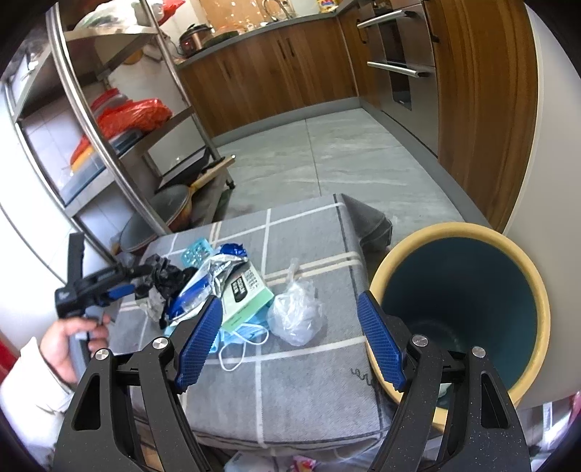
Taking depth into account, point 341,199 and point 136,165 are 985 millimeters apart.
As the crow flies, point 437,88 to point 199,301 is 768 millimeters.
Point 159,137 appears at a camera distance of 535 millimeters.
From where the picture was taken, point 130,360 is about 63 millimeters away.
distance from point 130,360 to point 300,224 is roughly 348 millimeters
